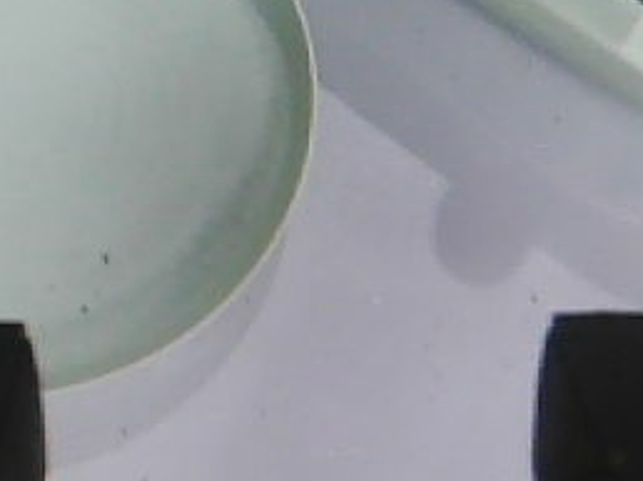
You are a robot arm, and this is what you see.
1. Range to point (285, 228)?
About 35.7 cm.
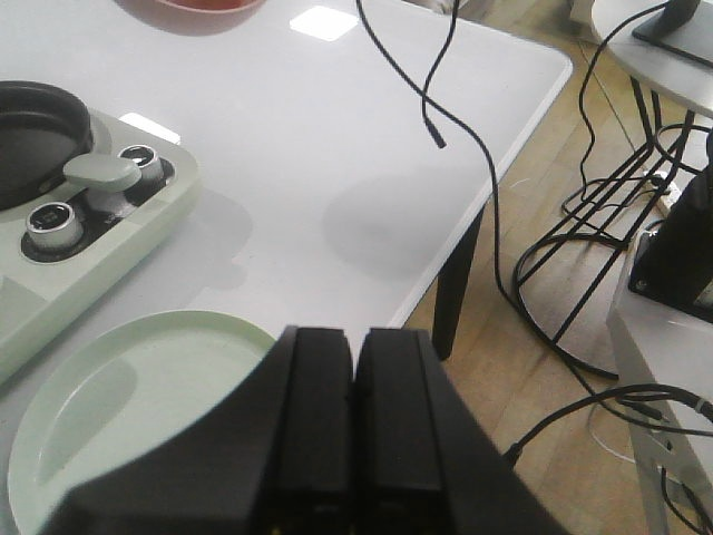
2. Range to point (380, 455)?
About 7.5 cm.
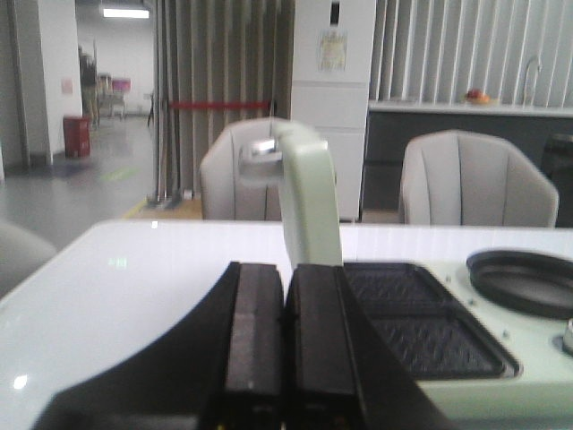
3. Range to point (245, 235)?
About 86.3 cm.
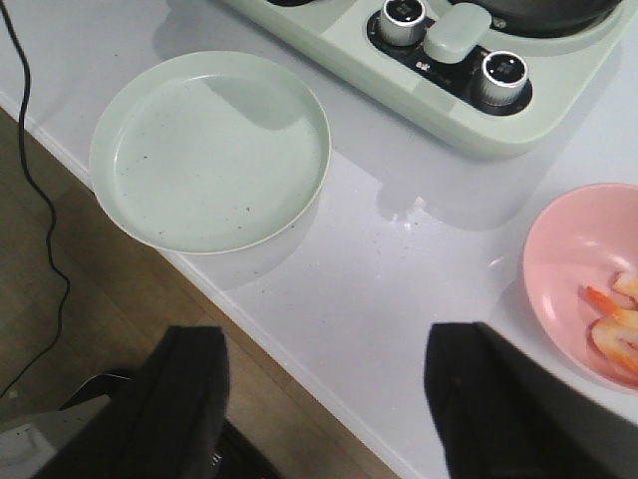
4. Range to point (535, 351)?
About 34.3 cm.
